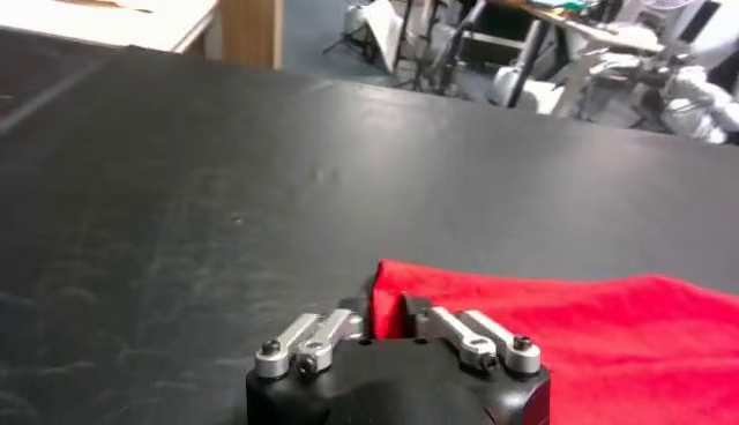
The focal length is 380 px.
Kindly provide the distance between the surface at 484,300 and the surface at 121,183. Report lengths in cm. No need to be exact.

26 cm.

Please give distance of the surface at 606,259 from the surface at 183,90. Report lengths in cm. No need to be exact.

43 cm.

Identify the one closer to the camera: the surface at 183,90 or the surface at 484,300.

The surface at 484,300.

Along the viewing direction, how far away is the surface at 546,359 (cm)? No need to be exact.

21 cm.

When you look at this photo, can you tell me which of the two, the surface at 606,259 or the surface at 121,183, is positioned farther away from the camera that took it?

The surface at 606,259.

